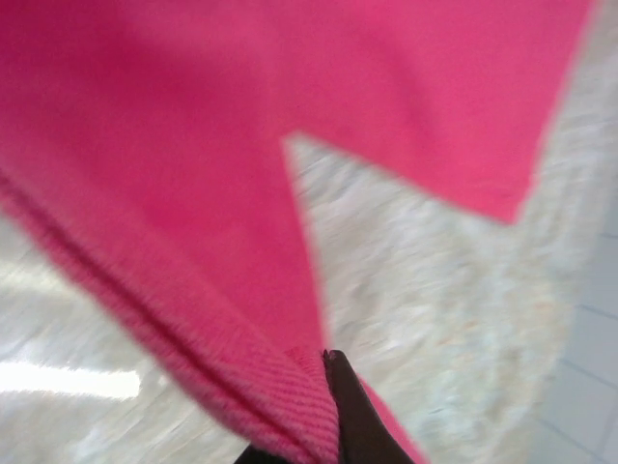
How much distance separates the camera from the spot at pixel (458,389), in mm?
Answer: Around 301 millimeters.
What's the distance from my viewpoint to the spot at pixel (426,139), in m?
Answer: Around 0.250 meters.
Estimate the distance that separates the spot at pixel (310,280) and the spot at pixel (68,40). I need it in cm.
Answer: Around 17.0 centimeters.
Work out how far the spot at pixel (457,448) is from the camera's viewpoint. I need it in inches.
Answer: Around 12.3 inches.
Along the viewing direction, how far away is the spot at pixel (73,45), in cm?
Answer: Around 16.6 centimeters.
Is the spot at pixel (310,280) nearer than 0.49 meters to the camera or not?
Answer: Yes.
